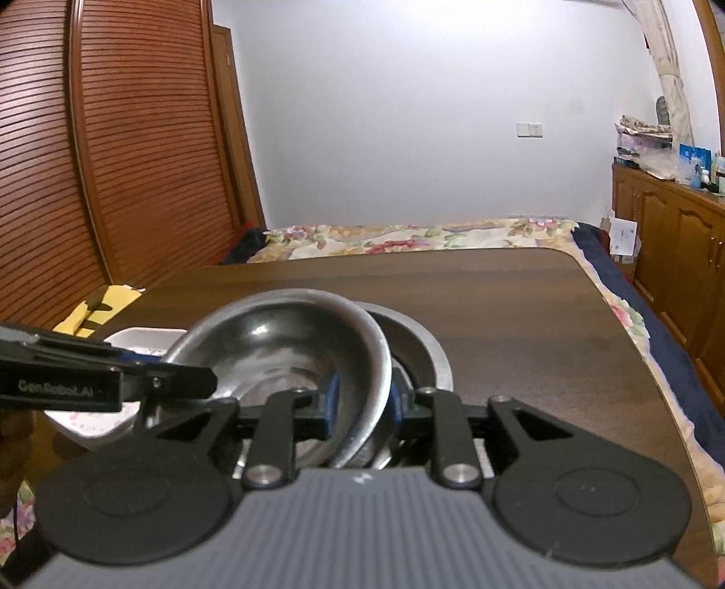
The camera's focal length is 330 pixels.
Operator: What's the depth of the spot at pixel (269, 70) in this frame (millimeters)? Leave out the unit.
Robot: 1965
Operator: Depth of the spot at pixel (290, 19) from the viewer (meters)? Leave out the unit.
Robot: 1.731
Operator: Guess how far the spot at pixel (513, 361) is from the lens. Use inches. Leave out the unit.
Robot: 9.4
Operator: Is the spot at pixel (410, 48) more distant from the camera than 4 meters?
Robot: no
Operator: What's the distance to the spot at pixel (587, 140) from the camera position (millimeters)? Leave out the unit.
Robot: 1615
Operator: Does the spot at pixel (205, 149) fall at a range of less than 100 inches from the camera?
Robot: yes
